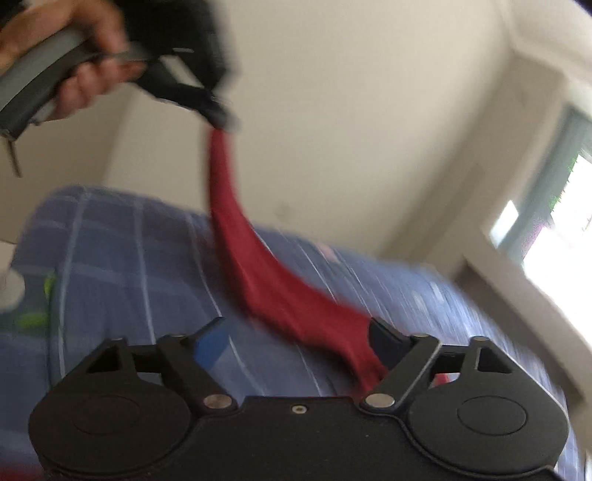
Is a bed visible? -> Yes
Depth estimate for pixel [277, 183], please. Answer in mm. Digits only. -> 1255
